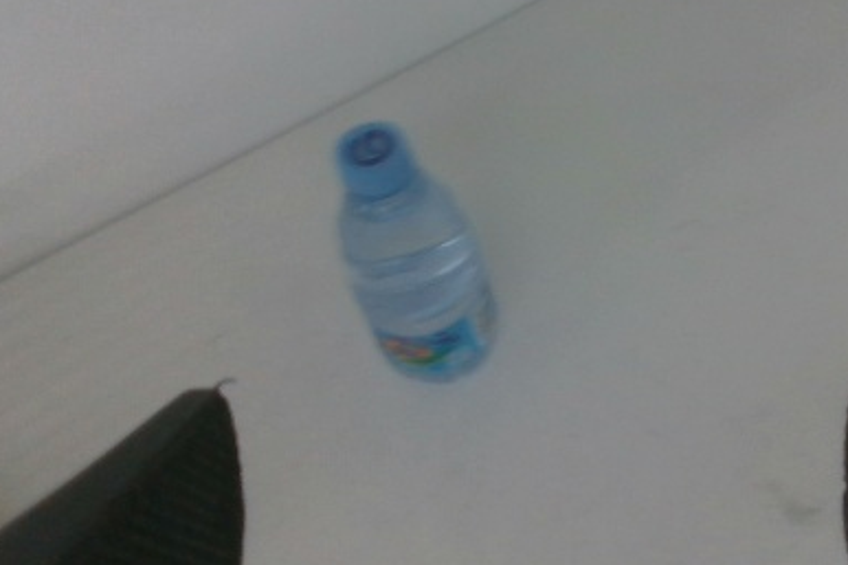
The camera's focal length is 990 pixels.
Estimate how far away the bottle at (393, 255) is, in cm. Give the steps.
Actual span ~ 5.7 cm
Opposite edges: (348, 271), (469, 231)
Span in the image = sqrt((469 - 348)**2 + (271 - 231)**2) = 127 px
Depth = focal length * actual span / span in the image = 990 * 5.7 / 127 = 44.4 cm
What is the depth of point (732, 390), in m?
0.497
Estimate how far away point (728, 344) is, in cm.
51.3
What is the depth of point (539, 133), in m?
0.619
